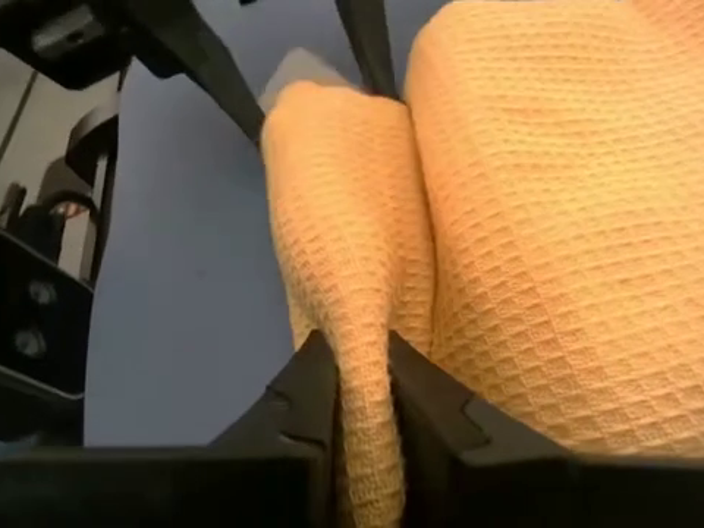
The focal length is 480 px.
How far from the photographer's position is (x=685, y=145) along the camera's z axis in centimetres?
12.2

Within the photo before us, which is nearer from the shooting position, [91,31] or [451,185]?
[451,185]

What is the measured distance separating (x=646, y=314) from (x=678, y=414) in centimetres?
1.9

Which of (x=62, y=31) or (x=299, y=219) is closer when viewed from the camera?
(x=299, y=219)

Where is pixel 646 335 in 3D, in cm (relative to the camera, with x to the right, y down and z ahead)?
(5.8, 1.4, 9.9)

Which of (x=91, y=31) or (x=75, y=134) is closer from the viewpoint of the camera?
(x=91, y=31)

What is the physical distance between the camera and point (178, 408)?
12.8 centimetres

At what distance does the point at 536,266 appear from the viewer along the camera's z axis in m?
0.104

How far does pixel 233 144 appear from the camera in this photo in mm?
184

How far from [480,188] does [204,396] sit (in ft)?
0.295

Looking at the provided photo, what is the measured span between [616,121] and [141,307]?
0.490 ft

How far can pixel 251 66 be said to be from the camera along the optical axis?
219 mm

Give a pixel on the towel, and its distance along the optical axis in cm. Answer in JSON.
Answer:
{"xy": [355, 294], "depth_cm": 9.3}

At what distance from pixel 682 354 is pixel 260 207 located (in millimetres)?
120

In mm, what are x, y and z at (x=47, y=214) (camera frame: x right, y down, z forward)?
(-118, -19, 174)

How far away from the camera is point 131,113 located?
0.738ft

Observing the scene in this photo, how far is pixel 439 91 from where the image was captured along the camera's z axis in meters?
0.130

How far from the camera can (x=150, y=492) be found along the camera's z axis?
3.4 cm
